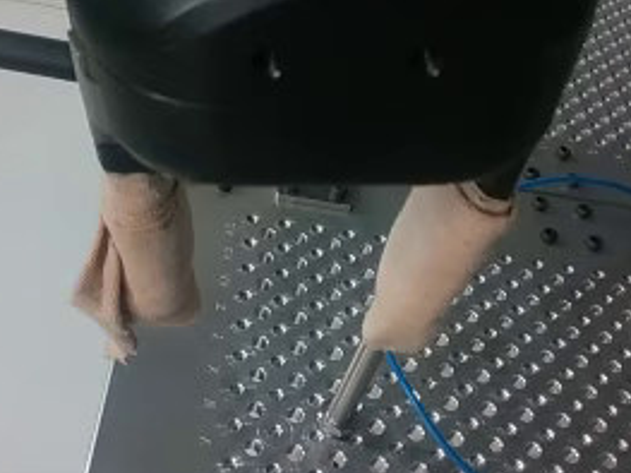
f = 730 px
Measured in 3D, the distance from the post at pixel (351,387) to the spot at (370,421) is 5 cm.
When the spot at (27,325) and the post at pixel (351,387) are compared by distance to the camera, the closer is the post at pixel (351,387).
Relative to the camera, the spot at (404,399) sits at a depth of 38 cm.
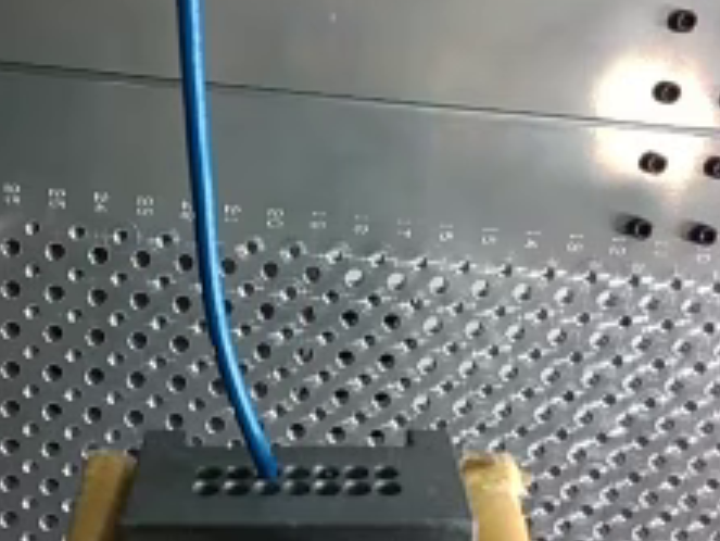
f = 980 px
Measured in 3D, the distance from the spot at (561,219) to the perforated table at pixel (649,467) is 14 cm.
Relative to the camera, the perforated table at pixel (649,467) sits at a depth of 50 cm.
